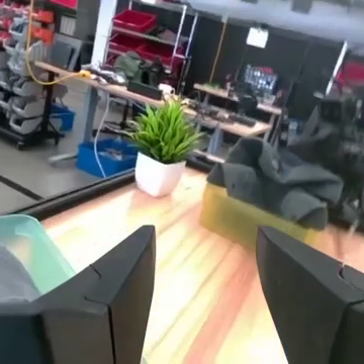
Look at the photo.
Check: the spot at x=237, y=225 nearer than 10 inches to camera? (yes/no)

No

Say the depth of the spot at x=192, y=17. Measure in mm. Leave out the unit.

4907

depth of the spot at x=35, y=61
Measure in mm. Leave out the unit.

2732

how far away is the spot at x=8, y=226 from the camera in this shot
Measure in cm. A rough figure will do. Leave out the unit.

30

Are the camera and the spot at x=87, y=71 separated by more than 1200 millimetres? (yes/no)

Yes

